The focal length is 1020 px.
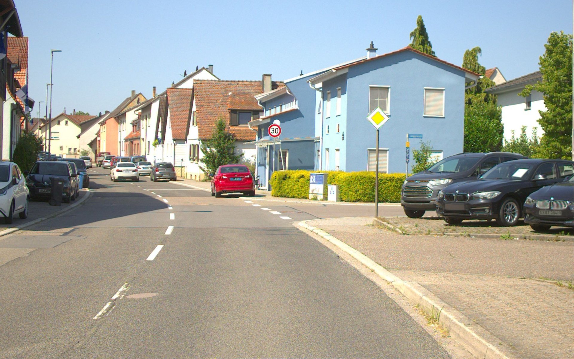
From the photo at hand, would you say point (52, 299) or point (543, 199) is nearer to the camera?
point (52, 299)

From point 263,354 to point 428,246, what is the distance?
1032cm

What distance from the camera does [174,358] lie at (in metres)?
8.09

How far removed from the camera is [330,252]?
17122 mm

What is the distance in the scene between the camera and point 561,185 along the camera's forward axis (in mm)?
20092

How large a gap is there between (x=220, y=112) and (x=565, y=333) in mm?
70442

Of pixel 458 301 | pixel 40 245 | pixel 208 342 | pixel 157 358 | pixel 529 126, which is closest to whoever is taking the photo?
pixel 157 358

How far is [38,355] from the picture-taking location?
8.09 m

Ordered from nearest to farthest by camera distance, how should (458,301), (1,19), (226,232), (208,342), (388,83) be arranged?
(208,342) → (458,301) → (226,232) → (1,19) → (388,83)

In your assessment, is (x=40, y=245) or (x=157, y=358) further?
(x=40, y=245)

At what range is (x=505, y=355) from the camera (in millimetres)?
7353

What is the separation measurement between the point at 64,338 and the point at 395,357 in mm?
2907

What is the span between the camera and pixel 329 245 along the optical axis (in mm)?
18527

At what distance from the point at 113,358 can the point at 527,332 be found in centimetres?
337

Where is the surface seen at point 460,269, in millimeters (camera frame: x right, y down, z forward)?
(2385, 1268, 13930)

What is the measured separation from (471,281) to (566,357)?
17.6ft

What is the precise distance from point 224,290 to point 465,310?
11.1ft

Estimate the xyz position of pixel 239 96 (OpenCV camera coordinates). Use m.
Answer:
(-3.52, -6.04, 78.89)

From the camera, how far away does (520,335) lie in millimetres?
8247

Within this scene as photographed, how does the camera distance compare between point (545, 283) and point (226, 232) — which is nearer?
point (545, 283)

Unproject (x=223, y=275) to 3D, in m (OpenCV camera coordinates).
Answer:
(-0.82, 1.31, 13.54)

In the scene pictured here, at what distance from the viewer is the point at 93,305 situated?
10825mm

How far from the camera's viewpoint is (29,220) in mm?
25088
